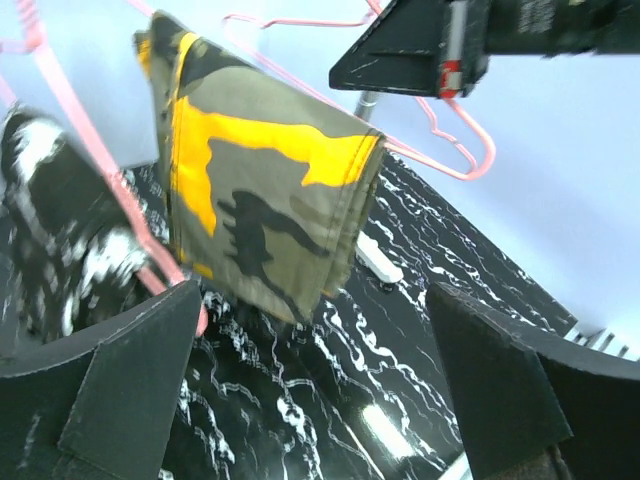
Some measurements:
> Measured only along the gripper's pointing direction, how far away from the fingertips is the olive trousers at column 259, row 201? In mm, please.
173 mm
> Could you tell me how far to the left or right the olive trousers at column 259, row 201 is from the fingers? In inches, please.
2.1 in to the left
